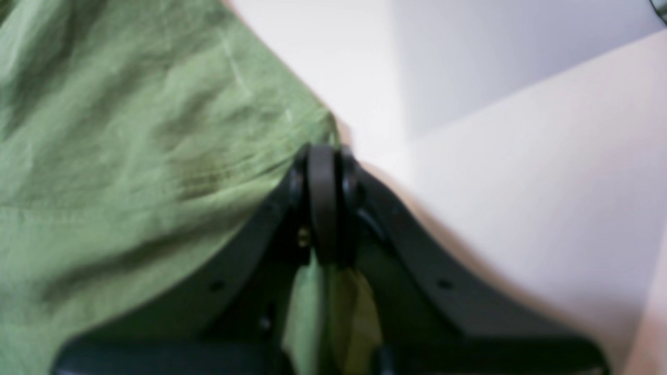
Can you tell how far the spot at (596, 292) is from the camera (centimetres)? 11.9 centimetres.
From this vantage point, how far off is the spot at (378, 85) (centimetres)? 12.4 centimetres.
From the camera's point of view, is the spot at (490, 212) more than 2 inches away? Yes.
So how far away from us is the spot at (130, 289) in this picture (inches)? 4.4 inches.
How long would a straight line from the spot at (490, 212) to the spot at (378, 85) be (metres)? 0.072 metres.
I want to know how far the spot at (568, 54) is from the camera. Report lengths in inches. 5.3 inches.
